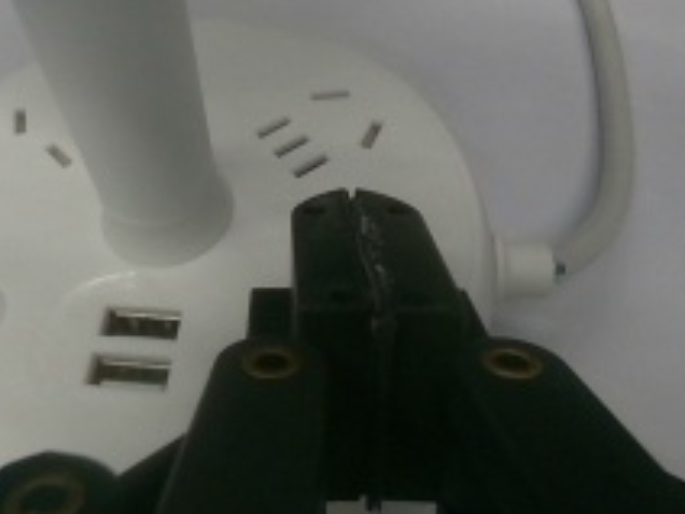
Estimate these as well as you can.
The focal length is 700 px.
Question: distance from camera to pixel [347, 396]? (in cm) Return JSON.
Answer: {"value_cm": 8.1}

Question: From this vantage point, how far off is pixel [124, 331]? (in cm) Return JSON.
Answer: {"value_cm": 11.5}

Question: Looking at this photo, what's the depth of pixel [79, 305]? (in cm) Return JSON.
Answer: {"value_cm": 11.7}

